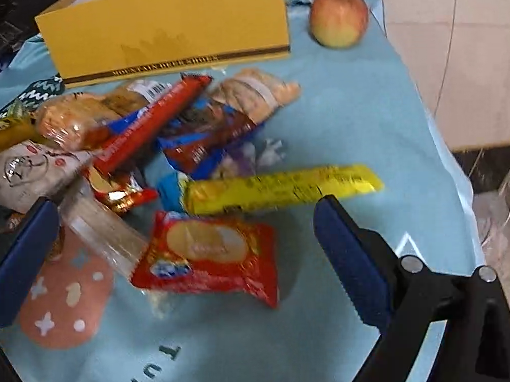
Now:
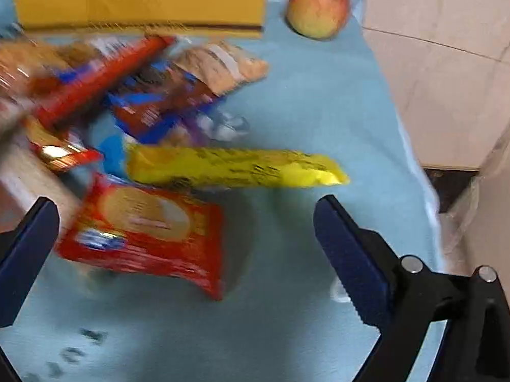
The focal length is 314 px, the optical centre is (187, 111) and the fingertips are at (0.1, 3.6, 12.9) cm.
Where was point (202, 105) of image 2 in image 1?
[244, 135]
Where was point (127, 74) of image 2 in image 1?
[172, 117]
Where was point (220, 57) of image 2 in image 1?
[254, 87]
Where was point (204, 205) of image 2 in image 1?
[256, 227]
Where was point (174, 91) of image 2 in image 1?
[217, 126]
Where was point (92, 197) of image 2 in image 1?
[156, 233]
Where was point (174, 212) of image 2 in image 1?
[231, 237]
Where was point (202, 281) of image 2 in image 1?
[260, 293]
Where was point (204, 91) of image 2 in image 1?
[244, 121]
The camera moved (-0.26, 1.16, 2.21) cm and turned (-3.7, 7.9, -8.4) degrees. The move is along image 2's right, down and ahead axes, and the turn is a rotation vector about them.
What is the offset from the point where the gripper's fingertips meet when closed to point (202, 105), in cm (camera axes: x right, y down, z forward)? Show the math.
Match in image 1: (244, 135)
Lens distortion: small
With the camera's turn undone = (244, 135) rotated by (3.7, -7.9, 8.4) degrees = (198, 119)
Parallax in y = 119 - 105 = 14 px
Pixels from centre = 119 - 111 = 8 px
Depth = (focal length * move down - pixels from centre * move ahead) / parallax = (314 * 1.16 - 8 * 2.21) / 14 = (364.24 - 17.68) / 14 = 346.56 / 14 = 24.8 cm
Right of the camera = (x - centre x) * depth / focal length = (202 - 187) * 24.8 / 314 = 1.2 cm
Down from the camera = (y - centre y) * depth / focal length = (105 - 111) * 24.8 / 314 = -0.5 cm
From the fingertips = (right, down, depth) - fingertips = (1.2, -0.5, 24.8) - (0.1, 3.6, 12.9) = (1.1, -4.1, 11.9) cm
Between the fingers? no
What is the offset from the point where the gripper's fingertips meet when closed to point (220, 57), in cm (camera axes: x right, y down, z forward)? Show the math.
Match in image 1: (254, 87)
Lens distortion: small
With the camera's turn undone = (254, 87) rotated by (3.7, -7.9, 8.4) degrees = (214, 74)
Parallax in y = 74 - 57 = 17 px
Pixels from centre = 74 - 111 = -37 px
Depth = (focal length * move down - pixels from centre * move ahead) / parallax = (314 * 1.16 - (-37) * 2.21) / 17 = (364.24 - (-81.77)) / 17 = 446.01 / 17 = 26.2 cm
Right of the camera = (x - centre x) * depth / focal length = (220 - 187) * 26.2 / 314 = 2.8 cm
Down from the camera = (y - centre y) * depth / focal length = (57 - 111) * 26.2 / 314 = -4.5 cm
From the fingertips = (right, down, depth) - fingertips = (2.8, -4.5, 26.2) - (0.1, 3.6, 12.9) = (2.7, -8.1, 13.3) cm
Between the fingers? no
